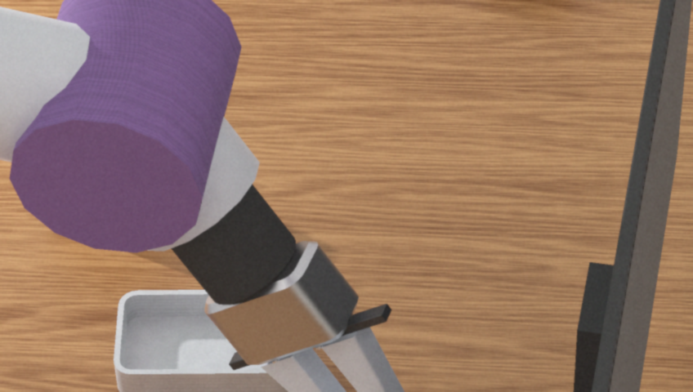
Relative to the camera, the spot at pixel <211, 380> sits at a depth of 191 cm.
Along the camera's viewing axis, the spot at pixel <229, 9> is 220 cm out.
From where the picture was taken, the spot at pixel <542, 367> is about 194 cm away.
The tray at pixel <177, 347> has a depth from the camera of 196 cm.
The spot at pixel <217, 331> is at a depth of 197 cm.
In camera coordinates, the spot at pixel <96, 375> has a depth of 195 cm.
